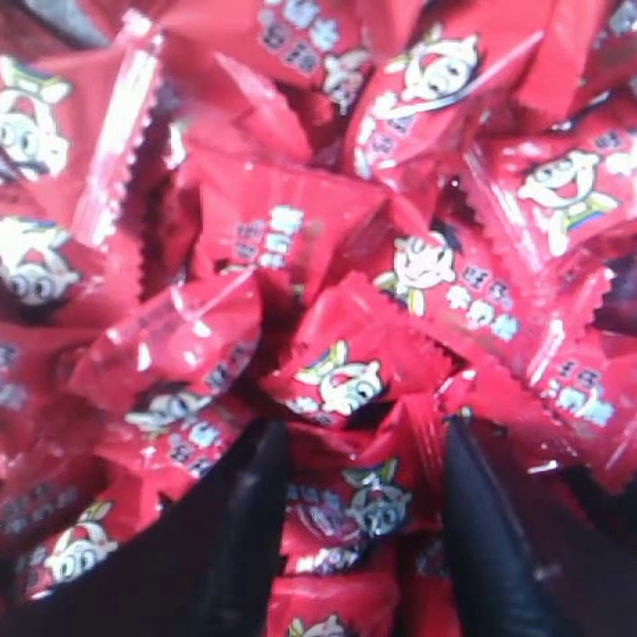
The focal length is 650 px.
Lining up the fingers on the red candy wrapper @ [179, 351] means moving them 3.0 centimetres left and 2.7 centimetres up.
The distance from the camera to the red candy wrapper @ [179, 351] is 10.3 centimetres.
